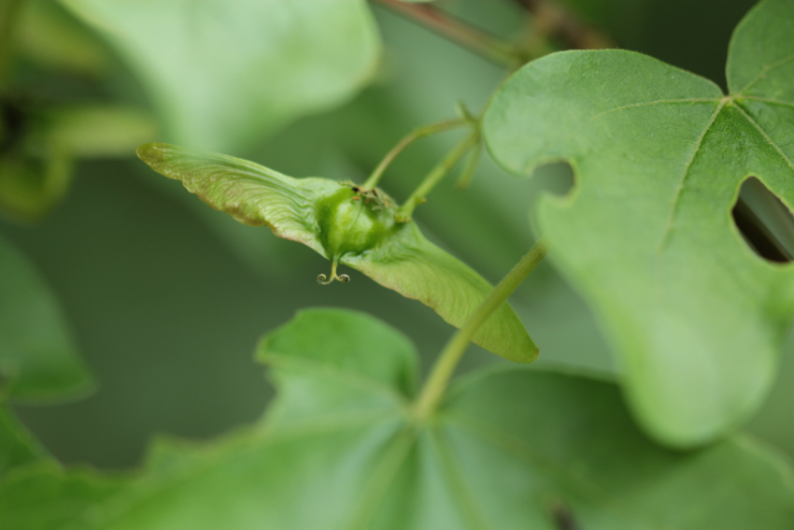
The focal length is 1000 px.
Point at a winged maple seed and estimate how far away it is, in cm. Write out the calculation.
Location: (345, 236)
Edges: (146, 144), (535, 346)
Apparent size = sqrt((535 - 146)**2 + (346 - 144)**2) = 438 px
True size ~ 4.9 cm
Distance = focal length * true size / apparent size = 1000 * 4.9 / 438 = 11.2 cm
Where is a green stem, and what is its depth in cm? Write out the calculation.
Location: (470, 330)
Edges: (414, 412), (541, 240)
Apparent size = sqrt((541 - 414)**2 + (412 - 240)**2) = 214 px
True size ~ 2.6 cm
Distance = focal length * true size / apparent size = 1000 * 2.6 / 214 = 12.1 cm
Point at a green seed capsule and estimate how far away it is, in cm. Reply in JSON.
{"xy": [353, 222], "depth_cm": 11.1}
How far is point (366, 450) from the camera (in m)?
0.135
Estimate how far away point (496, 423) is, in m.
0.134
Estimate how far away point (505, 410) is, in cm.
13.3
